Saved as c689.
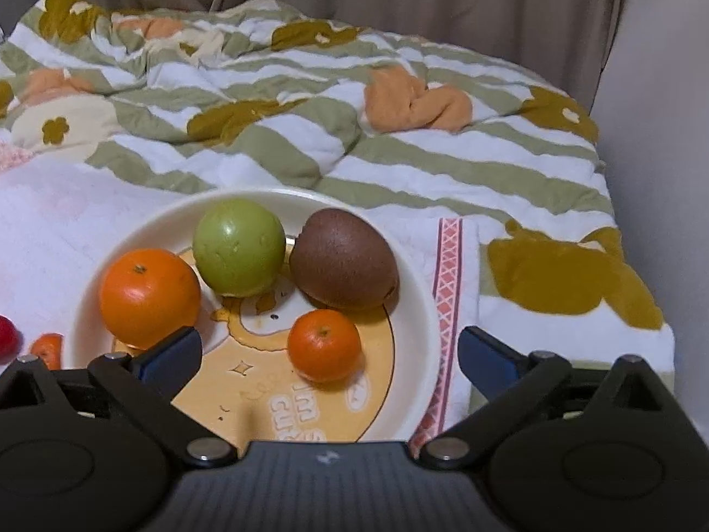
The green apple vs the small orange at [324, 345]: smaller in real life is the small orange.
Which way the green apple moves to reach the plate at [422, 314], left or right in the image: right.
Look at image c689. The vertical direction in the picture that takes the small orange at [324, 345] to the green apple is up.
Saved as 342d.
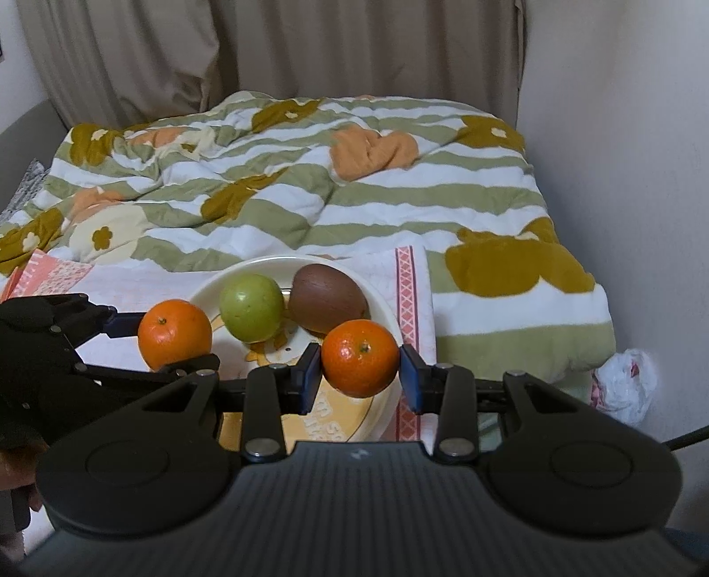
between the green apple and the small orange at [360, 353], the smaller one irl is the small orange.
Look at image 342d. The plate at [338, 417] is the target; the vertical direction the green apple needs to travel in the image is down.
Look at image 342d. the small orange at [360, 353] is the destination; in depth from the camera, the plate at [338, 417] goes closer
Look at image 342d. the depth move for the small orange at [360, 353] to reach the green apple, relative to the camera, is farther
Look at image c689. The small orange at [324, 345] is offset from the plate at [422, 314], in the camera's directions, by 5.2cm left, 1.1cm down and 1.6cm back.
